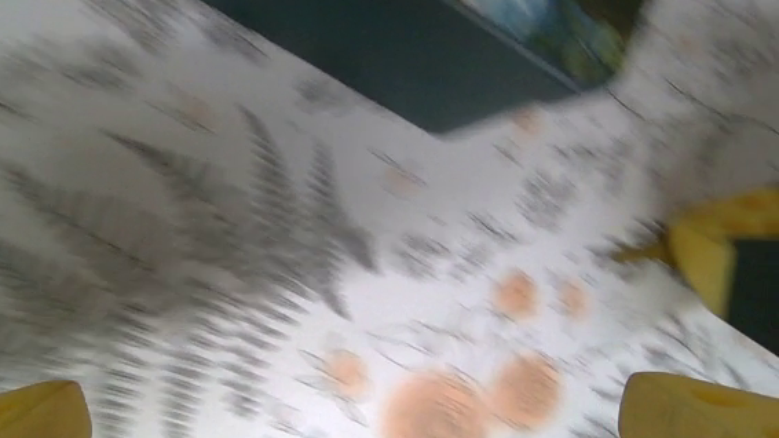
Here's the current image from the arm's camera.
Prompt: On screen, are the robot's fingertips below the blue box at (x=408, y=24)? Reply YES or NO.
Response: YES

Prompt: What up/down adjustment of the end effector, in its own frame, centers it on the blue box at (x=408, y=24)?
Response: up by 54 millimetres

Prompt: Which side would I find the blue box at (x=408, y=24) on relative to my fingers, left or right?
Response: right

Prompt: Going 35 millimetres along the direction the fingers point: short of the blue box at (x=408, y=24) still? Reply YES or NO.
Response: YES

